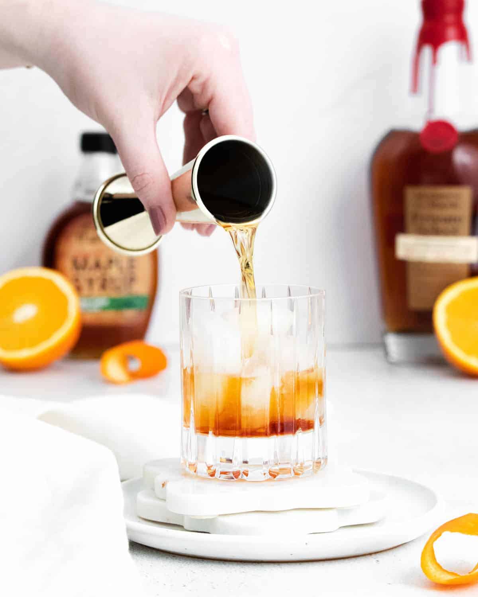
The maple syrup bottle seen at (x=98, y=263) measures 10.4 cm across.
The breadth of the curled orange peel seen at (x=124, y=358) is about 3.4 cm.
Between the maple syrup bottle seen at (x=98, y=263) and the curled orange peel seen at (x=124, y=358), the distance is 10.3 cm.
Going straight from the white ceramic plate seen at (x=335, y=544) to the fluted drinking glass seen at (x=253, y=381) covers 9.8 cm.
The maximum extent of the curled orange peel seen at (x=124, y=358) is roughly 5.9 cm.
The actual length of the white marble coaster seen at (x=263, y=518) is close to 12.0 cm.
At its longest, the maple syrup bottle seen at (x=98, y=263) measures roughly 19.7 cm.
